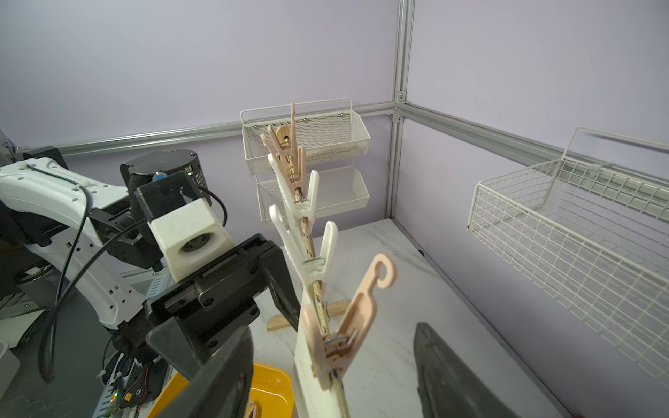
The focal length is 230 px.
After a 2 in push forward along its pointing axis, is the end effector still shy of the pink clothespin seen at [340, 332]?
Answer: no
